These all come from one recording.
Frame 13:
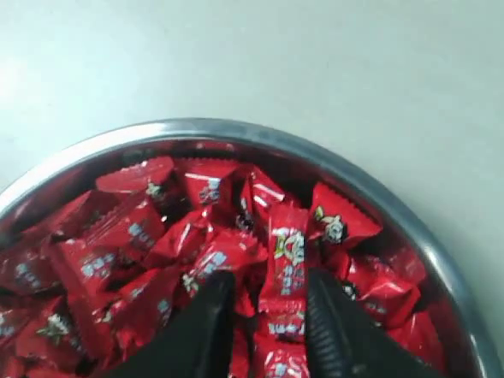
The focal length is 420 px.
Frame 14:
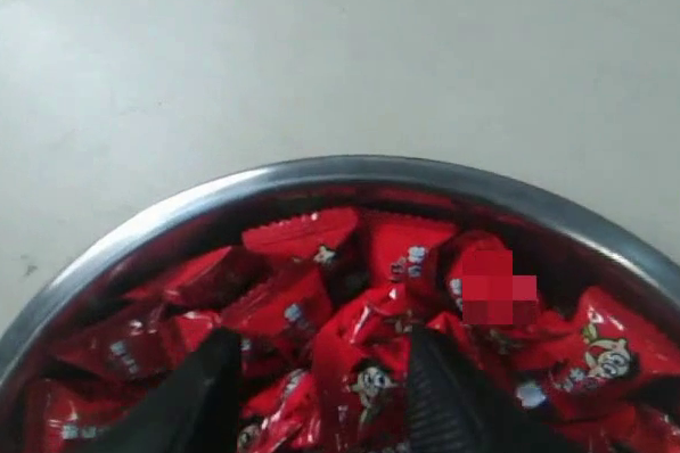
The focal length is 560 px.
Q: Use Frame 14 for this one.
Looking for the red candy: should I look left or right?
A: left
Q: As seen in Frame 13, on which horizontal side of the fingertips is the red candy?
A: right
